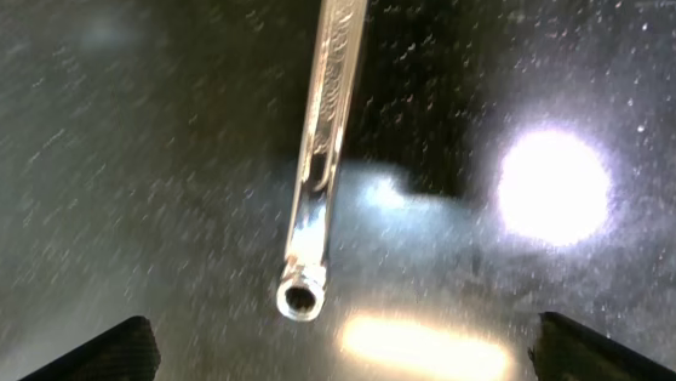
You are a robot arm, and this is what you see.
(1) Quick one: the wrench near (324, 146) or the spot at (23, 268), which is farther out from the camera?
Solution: the spot at (23, 268)
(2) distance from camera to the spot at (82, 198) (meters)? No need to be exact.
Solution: 0.16m
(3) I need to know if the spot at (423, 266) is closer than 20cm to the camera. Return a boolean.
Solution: true
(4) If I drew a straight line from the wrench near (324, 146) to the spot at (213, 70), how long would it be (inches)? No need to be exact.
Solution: 2in
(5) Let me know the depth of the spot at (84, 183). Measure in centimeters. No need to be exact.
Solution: 15cm
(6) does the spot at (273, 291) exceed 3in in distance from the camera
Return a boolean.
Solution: true
